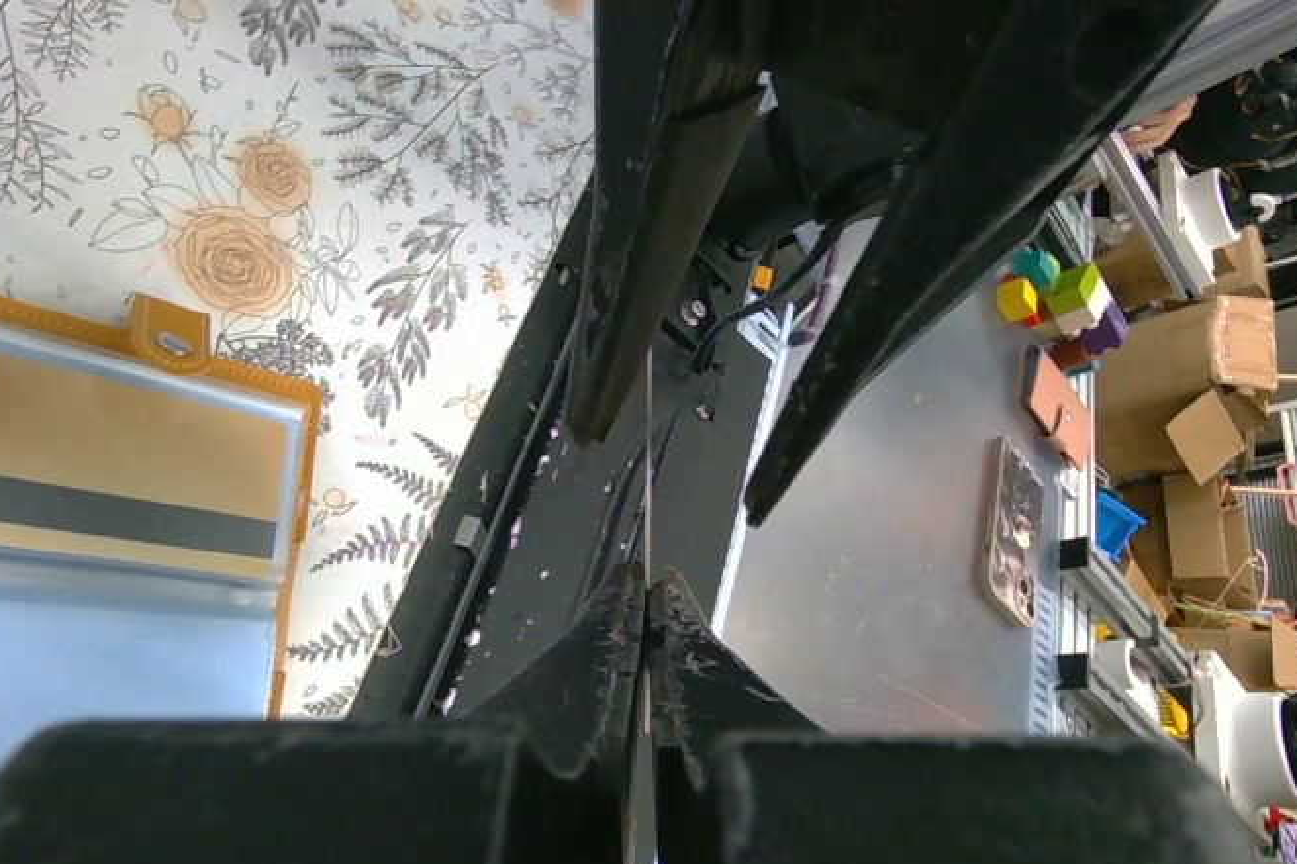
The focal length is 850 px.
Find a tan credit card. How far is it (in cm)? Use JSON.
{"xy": [118, 471], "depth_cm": 24.7}
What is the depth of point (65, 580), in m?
0.234
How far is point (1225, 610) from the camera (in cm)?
317.7
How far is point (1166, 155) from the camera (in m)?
1.257
